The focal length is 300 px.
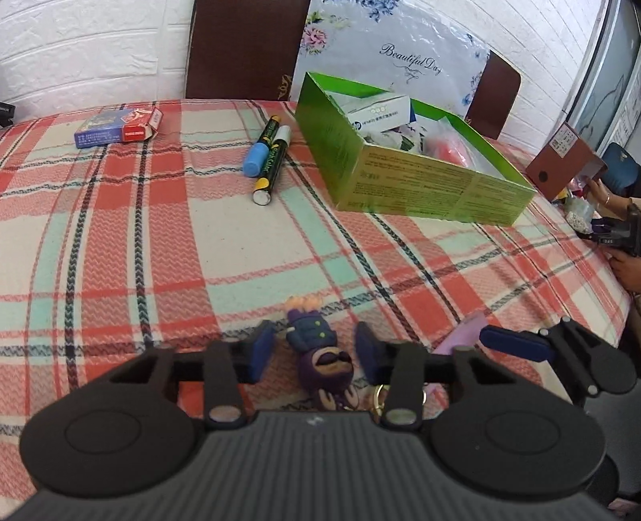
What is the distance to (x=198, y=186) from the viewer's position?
0.761 feet

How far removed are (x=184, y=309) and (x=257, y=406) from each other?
0.07 metres

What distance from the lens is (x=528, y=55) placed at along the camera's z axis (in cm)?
55.5

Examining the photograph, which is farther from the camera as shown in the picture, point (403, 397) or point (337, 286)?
point (337, 286)

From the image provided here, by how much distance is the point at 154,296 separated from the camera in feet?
0.52

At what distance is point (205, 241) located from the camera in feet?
0.64

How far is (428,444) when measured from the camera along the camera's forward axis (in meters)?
0.05

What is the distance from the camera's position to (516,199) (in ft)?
1.00

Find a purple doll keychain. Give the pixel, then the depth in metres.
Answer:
[317,345], 0.136 metres

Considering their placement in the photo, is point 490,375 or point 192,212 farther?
point 192,212

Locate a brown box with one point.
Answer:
[560, 159]

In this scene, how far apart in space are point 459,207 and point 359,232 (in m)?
0.13

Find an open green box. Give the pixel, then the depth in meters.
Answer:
[420,159], 0.232 meters

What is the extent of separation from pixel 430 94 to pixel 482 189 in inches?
15.70

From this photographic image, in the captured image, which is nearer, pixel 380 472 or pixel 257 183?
pixel 380 472

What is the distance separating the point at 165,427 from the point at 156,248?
15.3 cm

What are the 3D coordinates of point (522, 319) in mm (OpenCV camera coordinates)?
(195, 57, 223)

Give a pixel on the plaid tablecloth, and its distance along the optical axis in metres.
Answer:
(160, 241), 0.186 metres

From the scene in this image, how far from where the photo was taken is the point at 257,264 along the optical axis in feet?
0.64

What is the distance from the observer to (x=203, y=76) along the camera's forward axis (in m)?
0.38

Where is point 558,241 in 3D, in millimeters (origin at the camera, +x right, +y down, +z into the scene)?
(413, -26, 375)
